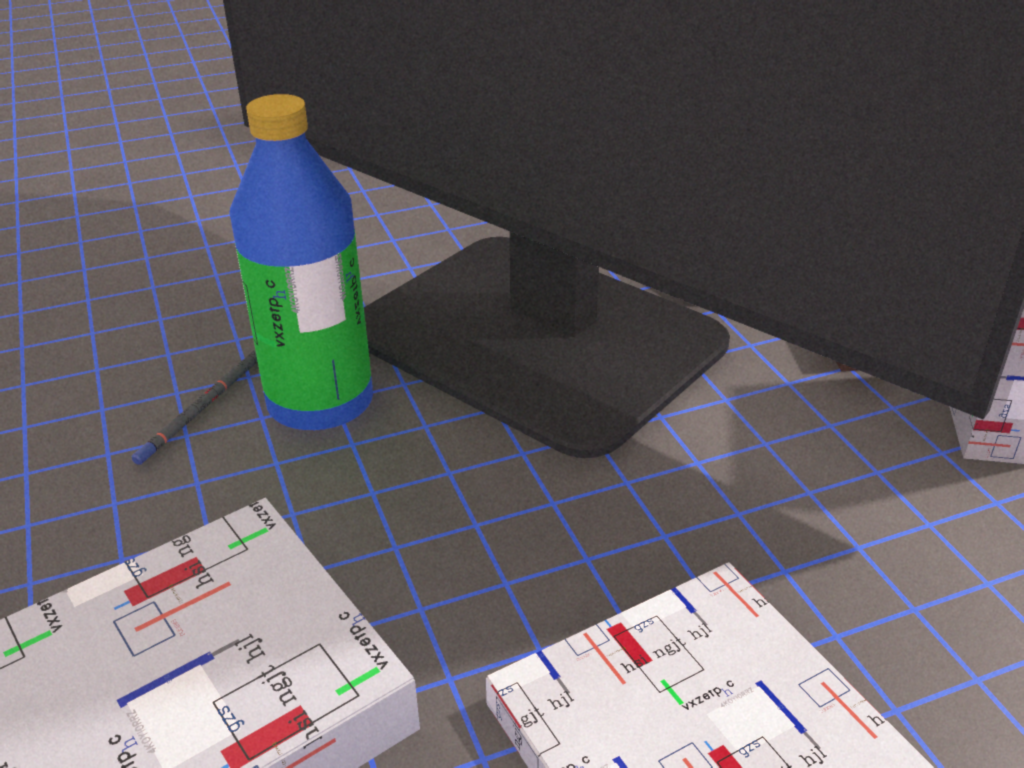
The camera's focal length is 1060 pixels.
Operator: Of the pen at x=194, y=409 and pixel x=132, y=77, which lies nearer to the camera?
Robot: the pen at x=194, y=409
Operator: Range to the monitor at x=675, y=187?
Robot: ~57.7 cm
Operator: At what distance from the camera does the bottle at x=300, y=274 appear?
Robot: ~57.8 cm
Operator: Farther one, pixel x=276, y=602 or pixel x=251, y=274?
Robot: pixel x=251, y=274
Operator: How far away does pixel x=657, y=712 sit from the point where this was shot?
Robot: ~45.7 cm
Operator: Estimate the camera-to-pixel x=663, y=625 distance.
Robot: ~49.5 cm
